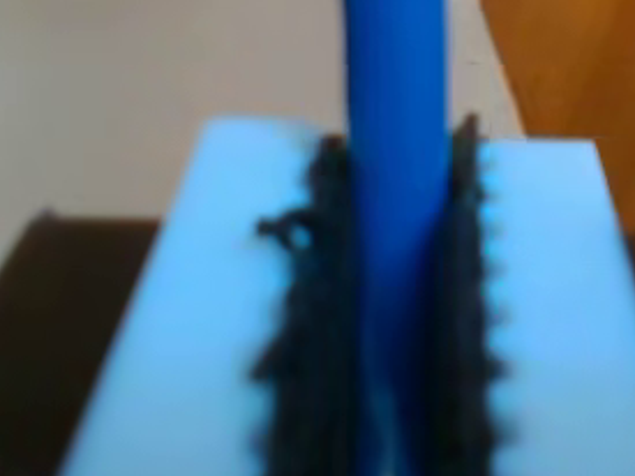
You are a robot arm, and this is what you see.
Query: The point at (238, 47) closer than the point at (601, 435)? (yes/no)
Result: No.
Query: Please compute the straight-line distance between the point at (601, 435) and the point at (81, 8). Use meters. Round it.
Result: 2.1
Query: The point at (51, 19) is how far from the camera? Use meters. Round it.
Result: 2.1
